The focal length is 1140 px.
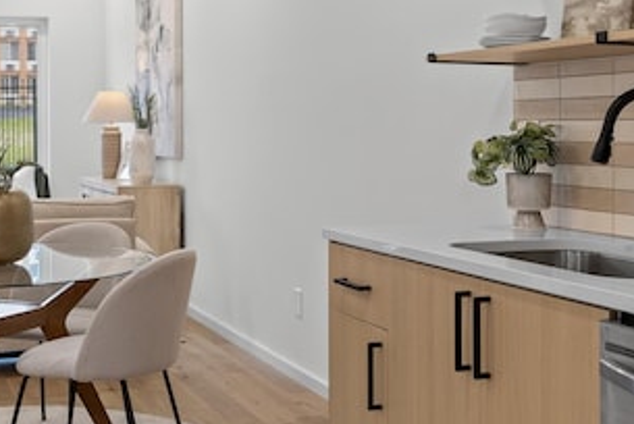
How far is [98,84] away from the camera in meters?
8.99

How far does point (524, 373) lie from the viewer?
2.21 m

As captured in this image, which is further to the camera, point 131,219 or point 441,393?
point 131,219

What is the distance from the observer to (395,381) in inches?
108

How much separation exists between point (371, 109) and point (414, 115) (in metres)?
0.37

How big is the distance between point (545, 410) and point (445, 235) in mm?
771

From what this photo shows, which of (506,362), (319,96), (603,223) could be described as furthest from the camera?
(319,96)

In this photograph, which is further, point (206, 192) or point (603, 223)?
point (206, 192)

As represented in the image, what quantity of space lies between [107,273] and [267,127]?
215 cm

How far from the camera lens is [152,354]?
3363mm

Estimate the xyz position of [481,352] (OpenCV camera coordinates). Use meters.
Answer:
(0.34, 0.29, 2.36)

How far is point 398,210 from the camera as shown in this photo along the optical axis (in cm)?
406

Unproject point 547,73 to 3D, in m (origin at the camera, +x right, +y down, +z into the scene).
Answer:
(0.64, -0.38, 3.12)

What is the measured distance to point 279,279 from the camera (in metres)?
5.29

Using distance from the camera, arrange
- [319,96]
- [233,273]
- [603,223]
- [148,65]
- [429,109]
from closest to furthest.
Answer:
[603,223] < [429,109] < [319,96] < [233,273] < [148,65]

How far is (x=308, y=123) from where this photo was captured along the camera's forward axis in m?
4.87

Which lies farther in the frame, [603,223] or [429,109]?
[429,109]

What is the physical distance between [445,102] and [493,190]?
419mm

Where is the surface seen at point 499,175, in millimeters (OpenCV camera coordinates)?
(543, -108, 3370)

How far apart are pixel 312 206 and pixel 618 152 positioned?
2183mm

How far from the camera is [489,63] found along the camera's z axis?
3127 mm

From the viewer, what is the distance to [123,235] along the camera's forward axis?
180 inches

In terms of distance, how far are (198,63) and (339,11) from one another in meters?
2.01
